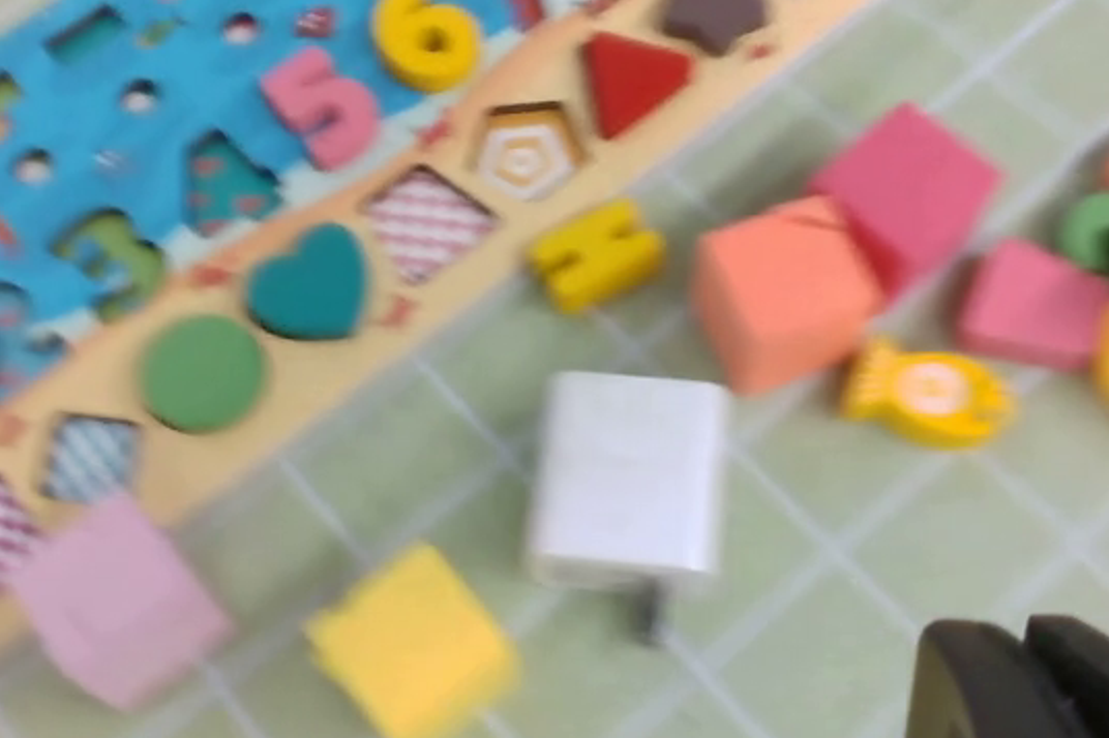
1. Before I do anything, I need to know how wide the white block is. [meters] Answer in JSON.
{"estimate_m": 0.047}
